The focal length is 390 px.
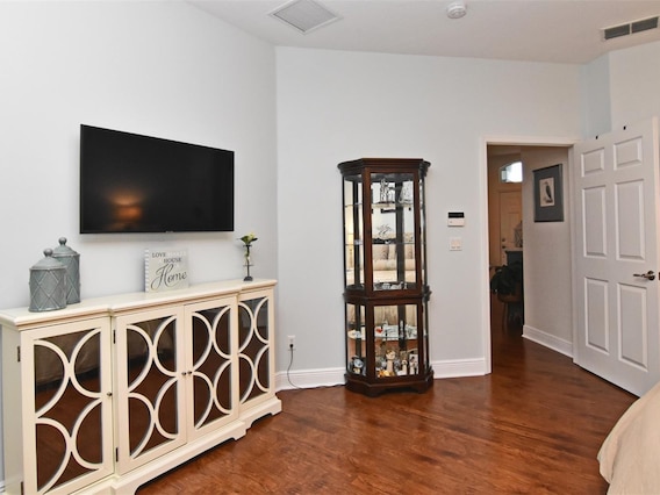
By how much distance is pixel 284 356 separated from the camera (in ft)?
10.8

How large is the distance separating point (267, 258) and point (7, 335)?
68.0 inches

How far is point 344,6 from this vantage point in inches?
106

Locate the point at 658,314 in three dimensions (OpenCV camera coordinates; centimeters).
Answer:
(236, 48, 270)

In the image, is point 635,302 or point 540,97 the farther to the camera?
point 540,97

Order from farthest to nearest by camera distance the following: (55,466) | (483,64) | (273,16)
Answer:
(483,64)
(273,16)
(55,466)

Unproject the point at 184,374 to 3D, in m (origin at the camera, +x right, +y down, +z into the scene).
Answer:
(-0.81, 0.71, 2.20)

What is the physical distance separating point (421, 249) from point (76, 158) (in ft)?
7.84

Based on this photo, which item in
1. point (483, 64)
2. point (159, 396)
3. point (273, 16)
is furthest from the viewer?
point (483, 64)

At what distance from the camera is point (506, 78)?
3.50 meters

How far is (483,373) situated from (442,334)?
0.52 meters

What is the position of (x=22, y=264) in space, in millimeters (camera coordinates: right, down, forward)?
(-1497, 82, 1946)

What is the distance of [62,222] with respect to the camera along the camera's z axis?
2.09 meters

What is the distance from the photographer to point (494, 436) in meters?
2.35

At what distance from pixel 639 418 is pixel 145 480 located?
90.5 inches

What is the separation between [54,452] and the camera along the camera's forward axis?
173 centimetres

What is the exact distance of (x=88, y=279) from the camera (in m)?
2.19

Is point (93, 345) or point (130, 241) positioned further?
point (130, 241)

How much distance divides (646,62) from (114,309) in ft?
14.2

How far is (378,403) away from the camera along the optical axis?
9.52 feet

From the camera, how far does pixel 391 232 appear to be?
3163mm

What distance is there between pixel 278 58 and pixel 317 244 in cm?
160

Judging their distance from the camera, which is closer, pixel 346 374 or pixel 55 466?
pixel 55 466
